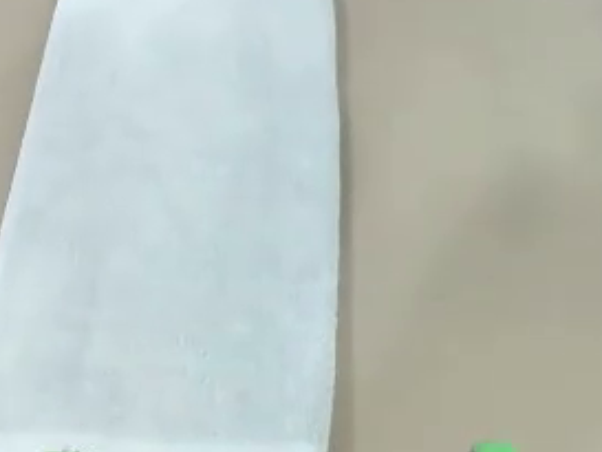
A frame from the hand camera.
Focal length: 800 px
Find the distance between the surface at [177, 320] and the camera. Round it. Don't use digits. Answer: Fifteen inches.
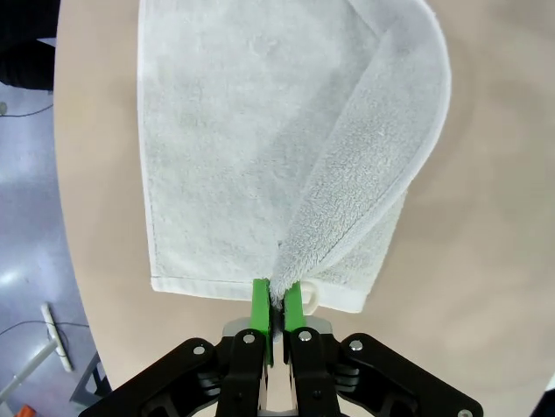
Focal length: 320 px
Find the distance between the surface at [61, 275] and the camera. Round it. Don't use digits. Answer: Fifty-four inches.
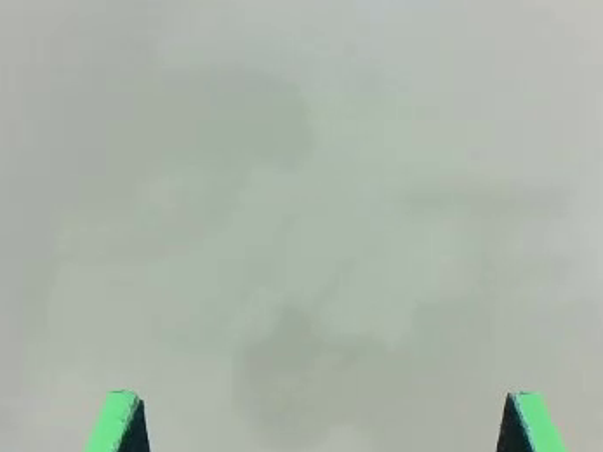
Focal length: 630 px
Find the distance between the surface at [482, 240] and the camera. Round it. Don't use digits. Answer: Twelve inches.
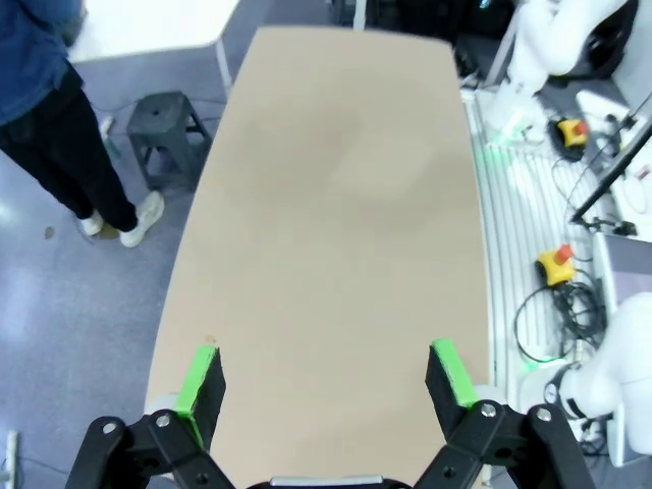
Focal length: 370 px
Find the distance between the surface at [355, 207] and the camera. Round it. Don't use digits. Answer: Twenty-nine inches.
